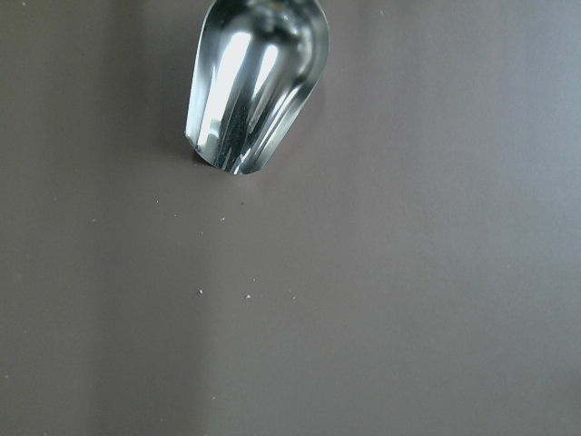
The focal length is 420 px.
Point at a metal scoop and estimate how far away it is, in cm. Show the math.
Location: (263, 49)
Edge pixels: (193, 73), (310, 93)
Apparent size = √((310 - 193)² + (93 - 73)²) = 119 px
True size ≈ 9.1 cm
Depth = focal length · true size / apparent size = 420 · 9.1 / 119 = 32.1 cm
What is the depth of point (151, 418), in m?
0.348
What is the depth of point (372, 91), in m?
0.358
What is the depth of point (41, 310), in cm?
34.6
